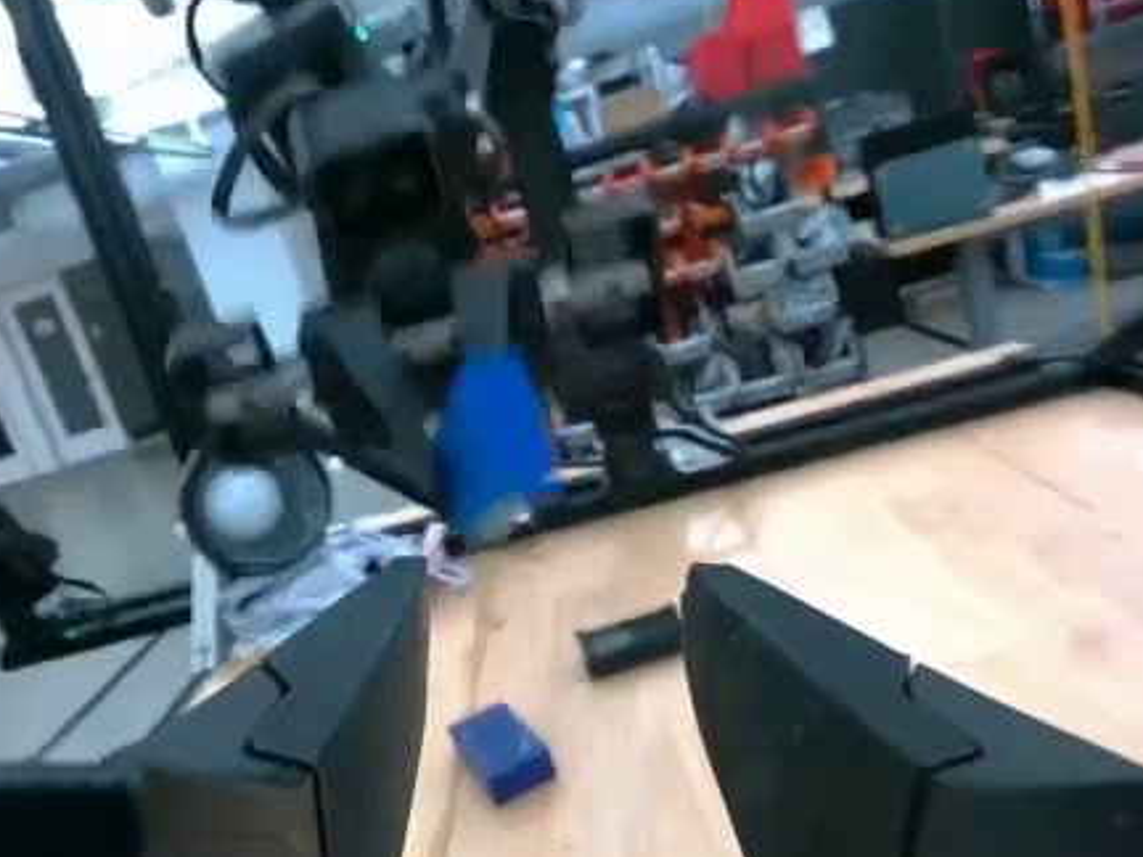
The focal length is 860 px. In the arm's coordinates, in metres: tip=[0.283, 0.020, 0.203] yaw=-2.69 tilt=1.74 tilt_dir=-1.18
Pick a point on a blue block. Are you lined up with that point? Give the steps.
Blue block: at (504, 752)
Where the gripper would land if lowered vertically: below the image
Offset right in the image ≈ -0.049 m
Offset up in the image ≈ 0.282 m
Image right, in the arm's axes = (cos(yaw), sin(yaw)) = (cos(-2.69), sin(-2.69)) = (-0.900, -0.436)
Image up, in the arm's axes = (-sin(yaw), cos(yaw)) = (0.436, -0.900)
Move = offset right × image right + offset up × image up = -0.049 × (-0.900, -0.436) + 0.282 × (0.436, -0.900) = (0.167, -0.232) m
Target = tip + move = (0.283, 0.020) + (0.167, -0.232) = (0.450, -0.212) m
Length of the move = √(0.167² + (-0.232)²) = 0.286 m
Lined up (within 0.02 m)? 0.286 ≥ 0.02, so no
